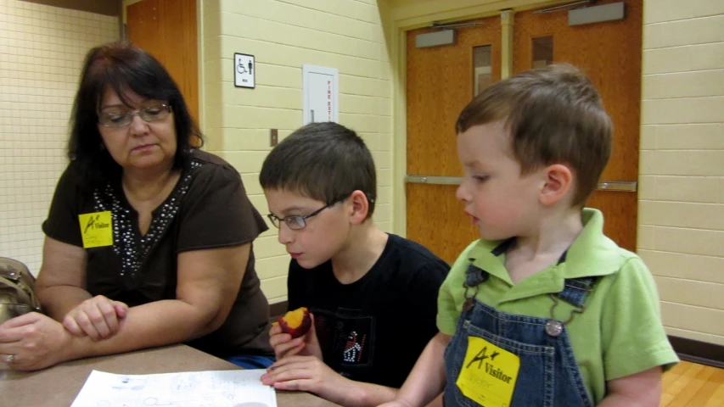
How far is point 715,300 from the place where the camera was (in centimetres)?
293

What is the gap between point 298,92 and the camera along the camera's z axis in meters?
3.83

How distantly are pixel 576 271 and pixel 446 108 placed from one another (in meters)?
3.53

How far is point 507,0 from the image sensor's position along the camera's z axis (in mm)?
3793

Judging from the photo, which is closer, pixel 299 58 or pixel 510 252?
pixel 510 252

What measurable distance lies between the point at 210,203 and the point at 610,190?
9.22 feet

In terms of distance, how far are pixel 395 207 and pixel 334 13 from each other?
1607 millimetres

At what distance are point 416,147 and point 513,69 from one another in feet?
3.33

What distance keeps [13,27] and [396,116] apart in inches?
106

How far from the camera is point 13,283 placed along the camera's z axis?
1.23 metres

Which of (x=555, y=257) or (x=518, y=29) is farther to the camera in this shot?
(x=518, y=29)

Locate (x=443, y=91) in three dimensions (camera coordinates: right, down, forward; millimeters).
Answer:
(621, -857, 4258)

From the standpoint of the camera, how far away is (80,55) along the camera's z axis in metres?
3.71

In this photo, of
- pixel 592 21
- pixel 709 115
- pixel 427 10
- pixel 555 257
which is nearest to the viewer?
pixel 555 257

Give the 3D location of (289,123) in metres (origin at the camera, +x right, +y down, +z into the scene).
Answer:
(-0.50, -0.55, 3.80)

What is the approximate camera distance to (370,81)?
4.37 metres

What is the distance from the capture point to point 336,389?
40.0 inches

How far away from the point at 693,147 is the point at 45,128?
3.83 m

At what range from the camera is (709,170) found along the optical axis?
2.90 metres

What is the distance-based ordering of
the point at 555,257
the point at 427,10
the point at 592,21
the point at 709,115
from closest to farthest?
the point at 555,257
the point at 709,115
the point at 592,21
the point at 427,10

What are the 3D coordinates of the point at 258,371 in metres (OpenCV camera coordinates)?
(-0.20, 0.32, 1.06)

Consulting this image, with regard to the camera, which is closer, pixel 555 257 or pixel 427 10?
pixel 555 257

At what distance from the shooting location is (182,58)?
362 centimetres
